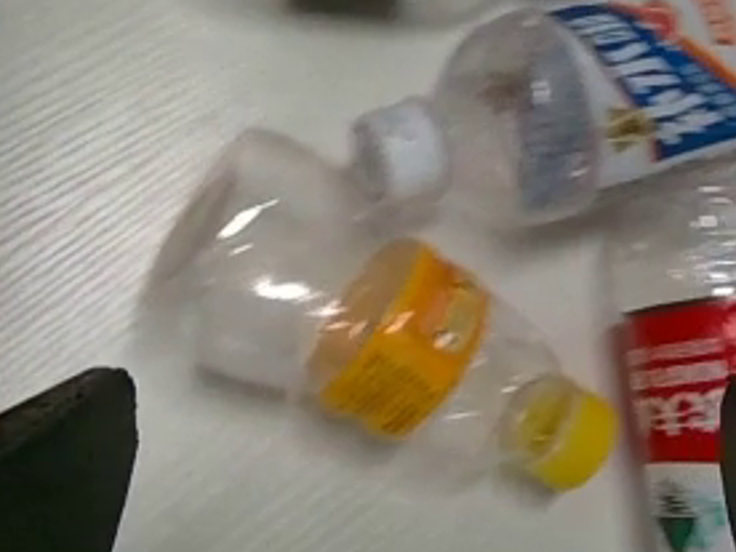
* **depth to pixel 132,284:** 32.1 cm.
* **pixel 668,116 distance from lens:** 31.1 cm.
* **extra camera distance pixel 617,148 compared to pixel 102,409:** 16.6 cm.
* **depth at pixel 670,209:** 33.5 cm.
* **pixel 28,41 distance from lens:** 32.5 cm.
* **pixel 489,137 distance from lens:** 31.8 cm.
